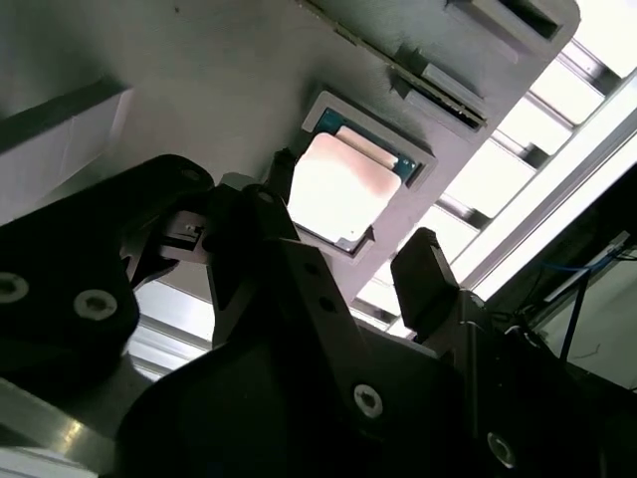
Question: Which one is deeper in the image, point (537, 306) or point (17, 124)?
Answer: Point (537, 306)

Question: Estimate the distance that separates point (537, 306) and point (568, 265). No need to be exact.
Answer: About 150 millimeters

Question: What's farther from the viewpoint: point (568, 265) or point (260, 194)?
Answer: Point (568, 265)

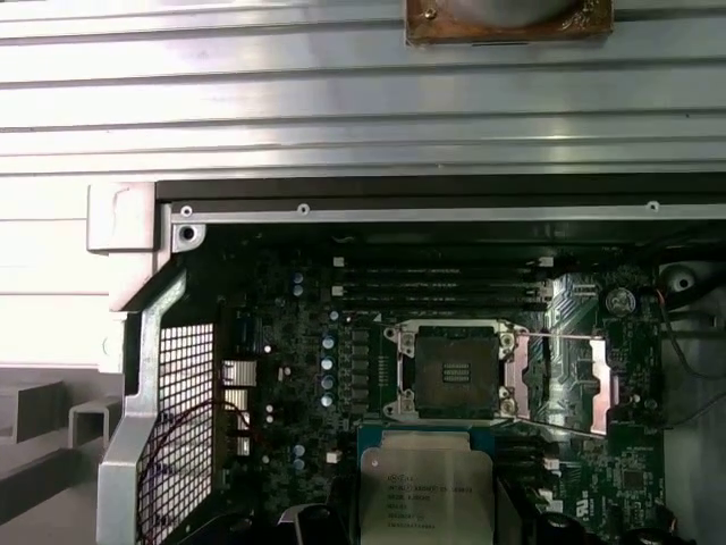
Question: Which one is deeper in the image, point (692, 191) or point (640, 447)?
Answer: Point (640, 447)

Question: Estimate the distance that separates point (692, 191) and point (585, 480). No need to be exact.
Answer: About 224 millimeters

Question: What's farther from the viewpoint: point (529, 354) or point (211, 193)?
Answer: Point (529, 354)

